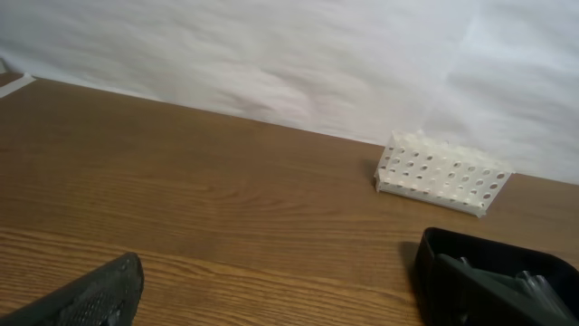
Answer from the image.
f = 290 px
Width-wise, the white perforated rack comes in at 10 centimeters.
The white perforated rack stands 9 centimeters high.
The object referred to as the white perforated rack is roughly 19 centimeters long.
